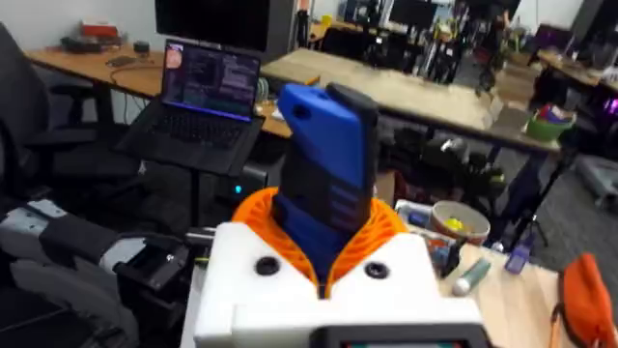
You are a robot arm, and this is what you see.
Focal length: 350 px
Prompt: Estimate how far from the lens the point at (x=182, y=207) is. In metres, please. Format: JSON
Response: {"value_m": 2.086}

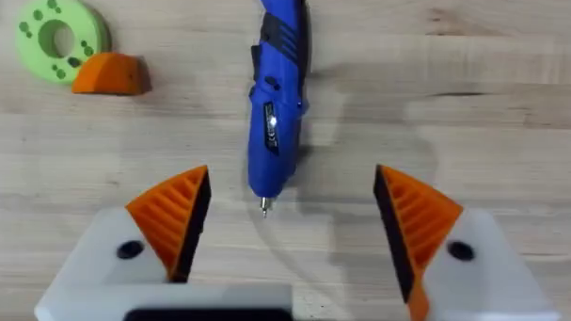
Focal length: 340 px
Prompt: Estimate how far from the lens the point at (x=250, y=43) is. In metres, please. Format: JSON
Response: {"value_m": 0.358}

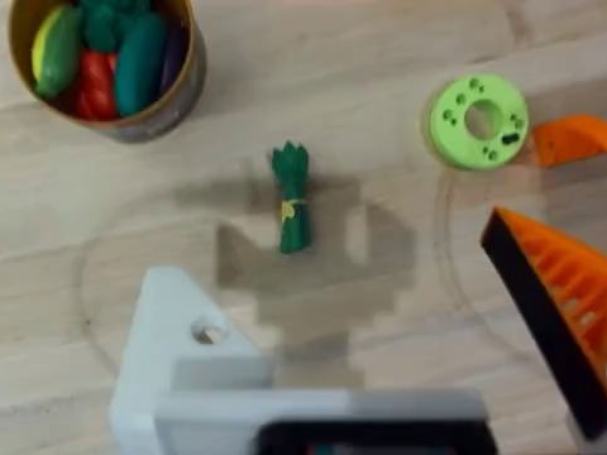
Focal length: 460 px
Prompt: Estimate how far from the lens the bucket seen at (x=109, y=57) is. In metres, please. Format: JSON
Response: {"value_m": 0.382}

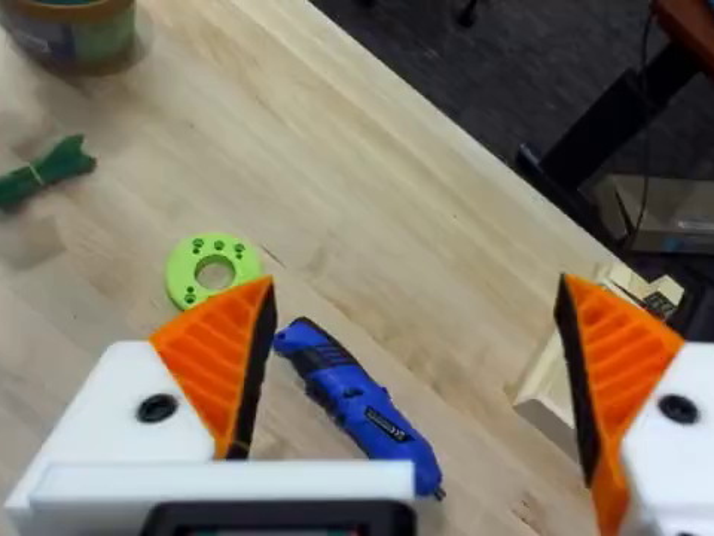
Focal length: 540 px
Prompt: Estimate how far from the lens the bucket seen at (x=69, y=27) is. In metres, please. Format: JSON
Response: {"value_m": 0.546}

